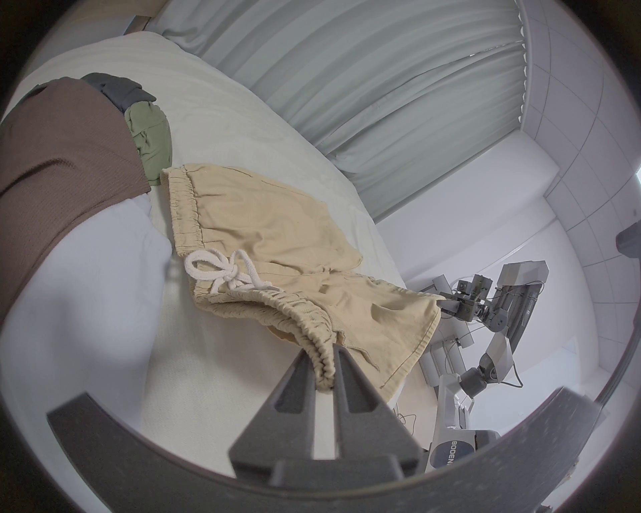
Operator: So how far away from us is the spot at pixel (311, 144) in this picture? No need to be exact. Reply in plain English.
Robot: Roughly 119 centimetres.
Operator: Which of the spot at pixel (474, 194) and the spot at pixel (286, 186) is the camera farther from? Reply in plain English.
Robot: That would be the spot at pixel (474, 194).
Operator: What distance separates the spot at pixel (285, 356) from the camera? No need to be exact. Reply in plain English.
Robot: 19 centimetres, roughly.
